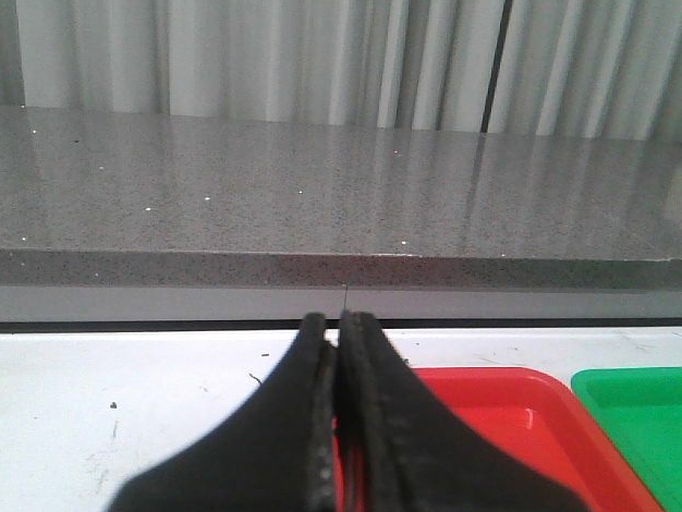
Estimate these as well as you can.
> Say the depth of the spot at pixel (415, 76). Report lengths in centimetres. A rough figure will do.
117 cm
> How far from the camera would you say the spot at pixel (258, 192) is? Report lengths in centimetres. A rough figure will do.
73 cm
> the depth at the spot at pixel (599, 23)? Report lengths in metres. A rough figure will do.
1.16 m
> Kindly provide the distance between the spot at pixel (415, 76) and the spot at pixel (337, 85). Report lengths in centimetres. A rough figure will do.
18 cm
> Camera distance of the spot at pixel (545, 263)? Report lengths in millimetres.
598 mm
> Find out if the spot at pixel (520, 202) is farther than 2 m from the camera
No
